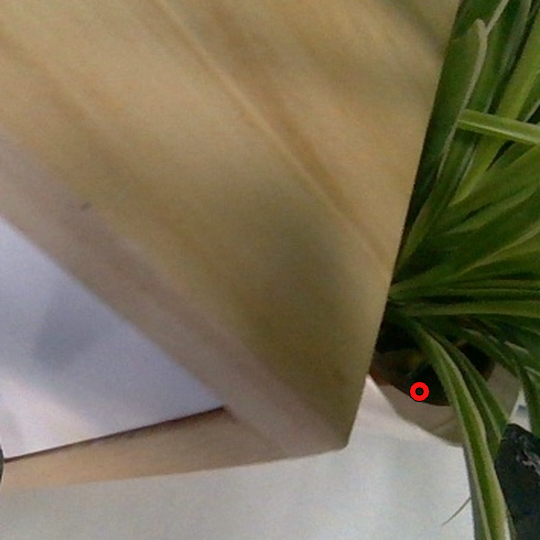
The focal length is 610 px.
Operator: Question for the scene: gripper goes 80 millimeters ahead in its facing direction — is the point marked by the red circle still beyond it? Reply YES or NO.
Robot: YES
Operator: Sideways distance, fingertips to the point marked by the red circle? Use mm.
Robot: 83 right
